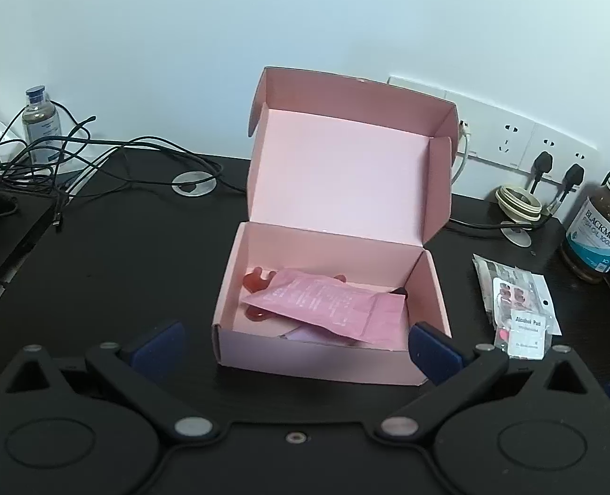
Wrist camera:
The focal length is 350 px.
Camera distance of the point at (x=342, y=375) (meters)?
0.264 m
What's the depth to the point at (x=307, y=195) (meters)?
0.317 m
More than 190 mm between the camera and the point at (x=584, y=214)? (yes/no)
yes
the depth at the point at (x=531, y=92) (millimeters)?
427 mm
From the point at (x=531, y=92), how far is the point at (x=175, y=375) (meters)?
0.596 m
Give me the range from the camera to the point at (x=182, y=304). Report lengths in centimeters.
30.6 cm
